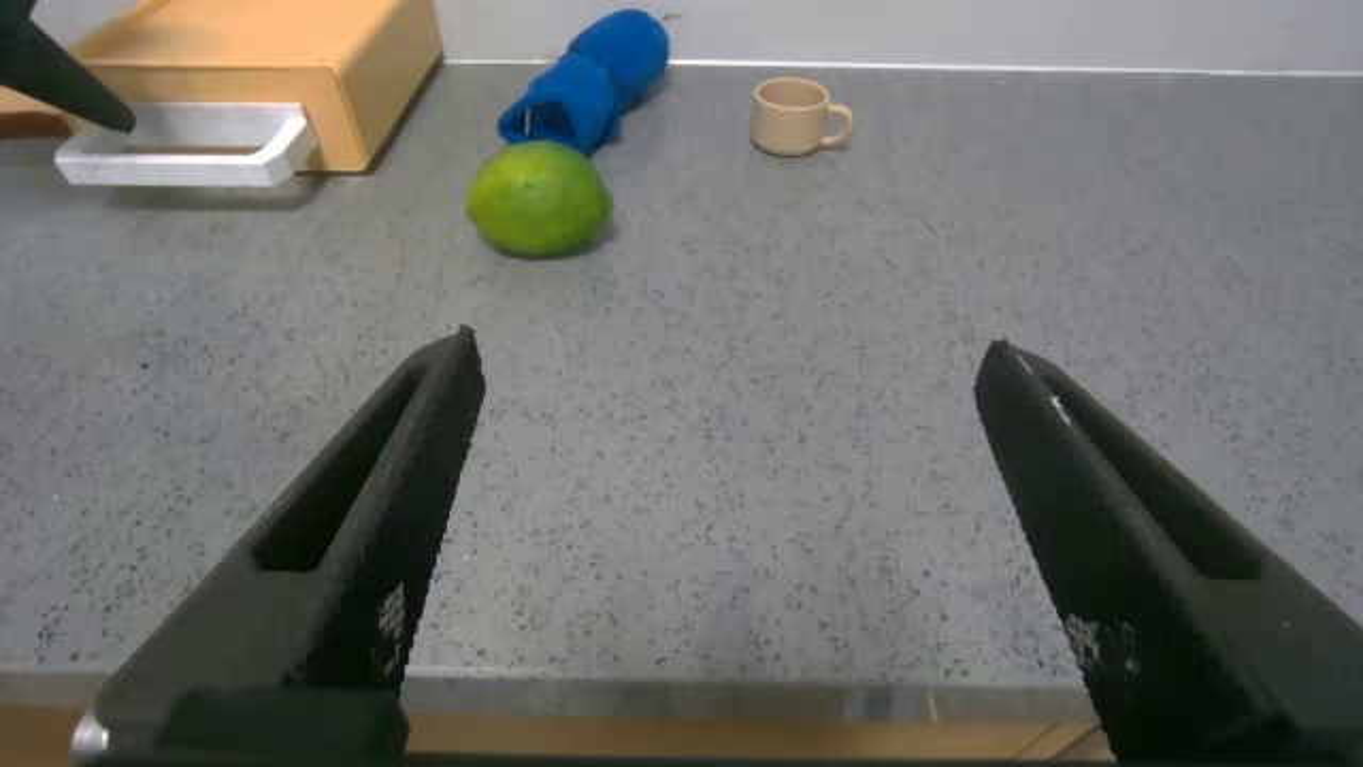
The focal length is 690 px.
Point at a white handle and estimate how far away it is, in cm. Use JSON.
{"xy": [228, 128], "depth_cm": 45.7}
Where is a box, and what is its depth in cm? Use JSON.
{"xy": [337, 56], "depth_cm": 45.3}
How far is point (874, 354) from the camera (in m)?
0.367
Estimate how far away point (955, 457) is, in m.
0.321
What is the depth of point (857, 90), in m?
0.597
